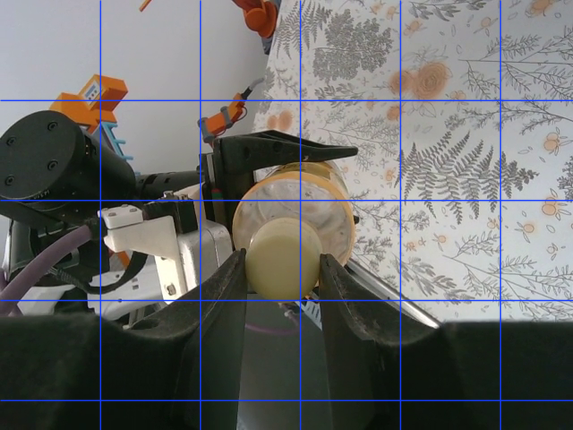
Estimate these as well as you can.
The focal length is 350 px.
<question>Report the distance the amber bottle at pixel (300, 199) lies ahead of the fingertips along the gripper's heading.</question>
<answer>0.035 m</answer>
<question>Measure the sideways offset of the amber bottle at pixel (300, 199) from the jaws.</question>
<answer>Right 0.007 m</answer>
